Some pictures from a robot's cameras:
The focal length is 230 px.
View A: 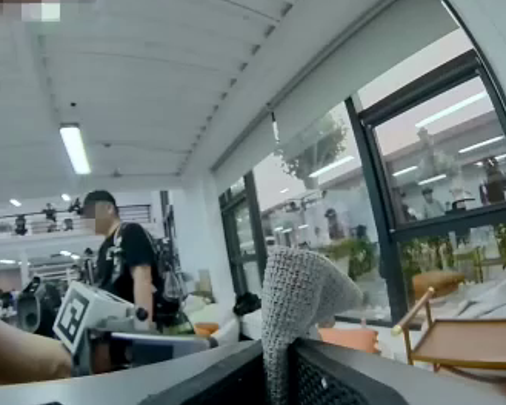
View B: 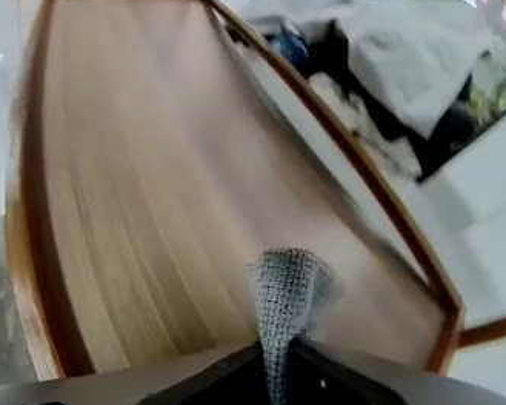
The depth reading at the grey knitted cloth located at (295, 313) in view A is 0.09 metres.
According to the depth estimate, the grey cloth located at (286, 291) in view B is 0.10 metres from the camera.
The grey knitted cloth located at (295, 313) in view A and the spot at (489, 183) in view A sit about 1.43 metres from each other.
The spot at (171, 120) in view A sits 2.76 metres from the camera.
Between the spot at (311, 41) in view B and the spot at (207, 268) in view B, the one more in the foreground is the spot at (207, 268) in view B.
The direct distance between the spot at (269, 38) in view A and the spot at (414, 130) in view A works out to 1.43 metres.
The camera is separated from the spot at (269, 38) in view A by 1.84 metres.
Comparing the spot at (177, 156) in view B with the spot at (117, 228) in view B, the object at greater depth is the spot at (177, 156) in view B.
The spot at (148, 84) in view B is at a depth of 0.22 metres.
